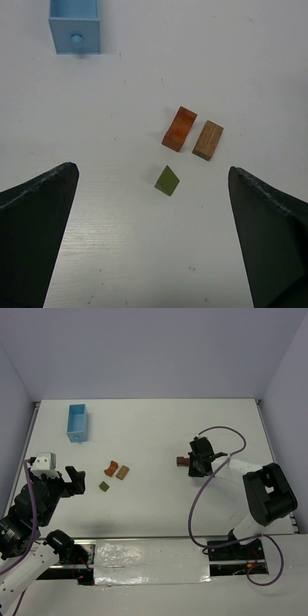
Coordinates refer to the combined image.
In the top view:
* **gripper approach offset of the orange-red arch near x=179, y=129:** 0.205 meters
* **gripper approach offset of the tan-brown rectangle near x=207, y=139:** 0.195 meters
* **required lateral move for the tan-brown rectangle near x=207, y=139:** right
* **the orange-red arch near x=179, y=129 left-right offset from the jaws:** 0.030 meters to the right
